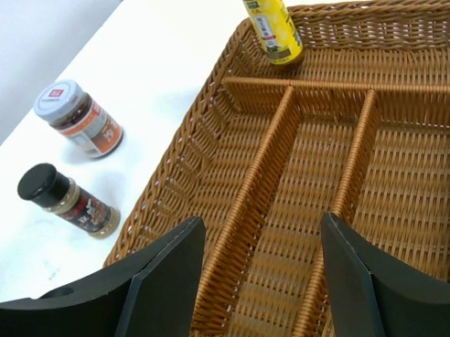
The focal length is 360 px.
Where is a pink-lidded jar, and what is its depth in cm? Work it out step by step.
Pixel: (64, 105)
Opposite edges: (64, 135), (95, 102)
Span in the image = √((95 − 64)² + (135 − 102)²) = 45 px
Real span ≈ 5.7 cm
Depth = focal length × real span ÷ span in the image = 360 × 5.7 ÷ 45 = 45.6 cm
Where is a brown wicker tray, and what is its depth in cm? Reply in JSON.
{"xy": [377, 134], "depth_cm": 37.0}
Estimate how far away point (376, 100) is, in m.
0.34
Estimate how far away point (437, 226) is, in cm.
30.1
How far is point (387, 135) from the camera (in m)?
0.37
